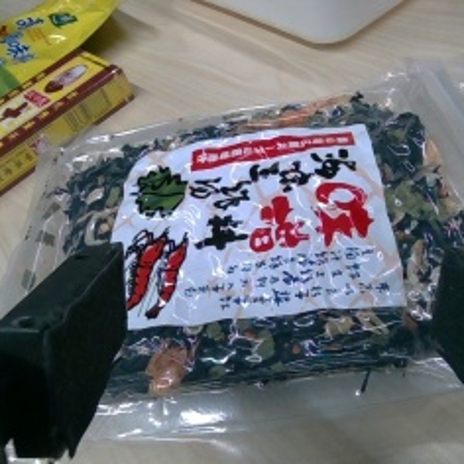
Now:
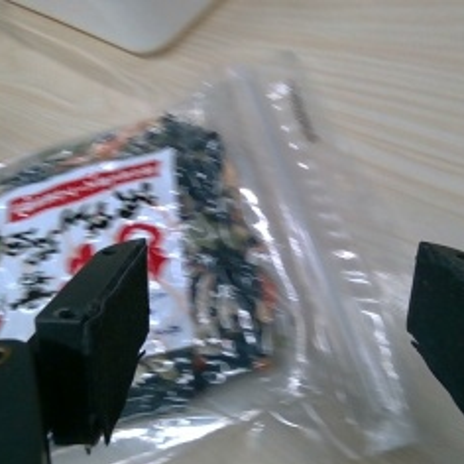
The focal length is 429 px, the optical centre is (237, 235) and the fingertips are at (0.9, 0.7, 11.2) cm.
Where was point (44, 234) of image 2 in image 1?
[230, 184]
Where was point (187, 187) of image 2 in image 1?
[386, 159]
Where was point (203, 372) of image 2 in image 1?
[417, 332]
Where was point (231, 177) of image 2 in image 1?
[435, 156]
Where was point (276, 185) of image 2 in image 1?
out of view
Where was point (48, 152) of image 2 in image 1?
[230, 115]
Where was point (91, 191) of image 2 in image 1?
[280, 151]
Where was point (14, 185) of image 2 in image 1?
[197, 139]
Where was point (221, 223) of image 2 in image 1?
[426, 195]
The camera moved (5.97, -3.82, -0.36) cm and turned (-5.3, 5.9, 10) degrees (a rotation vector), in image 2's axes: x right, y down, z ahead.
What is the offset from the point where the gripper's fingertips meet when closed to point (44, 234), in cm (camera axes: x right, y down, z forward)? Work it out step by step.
Same point in image 1: (230, 184)
Lens distortion: small
Without the rotation = (230, 184) rotated by (5.3, -5.9, -10) degrees = (173, 149)
Parallax in x = 173 − 44 = 129 px
Pixels from centre = 173 − 237 = -64 px
Depth = (focal length × move right − pixels from centre × move ahead) ÷ parallax = (429 × 5.97 − (-64) × (-0.36)) ÷ 129 = (2561.13 − 23.04) ÷ 129 = 2538.09 ÷ 129 = 19.7 cm
Right of the camera = (x − centre x) × depth ÷ focal length = (44 − 237) × 19.7 ÷ 429 = -8.9 cm
Down from the camera = (y − centre y) × depth ÷ focal length = (234 − 235) × 19.7 ÷ 429 = 0.0 cm
From the fingertips = (right, down, depth) − fingertips = (-8.9, 0.0, 19.7) − (0.9, 0.7, 11.2) = (-9.8, -0.7, 8.5) cm
Would closing now pinch that exact spot? no
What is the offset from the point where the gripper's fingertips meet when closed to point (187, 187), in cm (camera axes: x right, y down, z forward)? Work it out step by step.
Same point in image 1: (386, 159)
Lens distortion: small
Without the rotation = (386, 159) rotated by (5.3, -5.9, -10) degrees = (322, 99)
Parallax in x = 322 − 187 = 135 px
Pixels from centre = 322 − 237 = 85 px
Depth = (focal length × move right − pixels from centre × move ahead) ÷ parallax = (429 × 5.97 − 85 × (-0.36)) ÷ 135 = (2561.13 − (-30.6)) ÷ 135 = 2591.73 ÷ 135 = 19.2 cm
Right of the camera = (x − centre x) × depth ÷ focal length = (187 − 237) × 19.2 ÷ 429 = -2.2 cm
Down from the camera = (y − centre y) × depth ÷ focal length = (187 − 235) × 19.2 ÷ 429 = -2.1 cm
From the fingertips = (right, down, depth) − fingertips = (-2.2, -2.1, 19.2) − (0.9, 0.7, 11.2) = (-3.1, -2.8, 8.0) cm
Would closing now pinch that exact spot? no
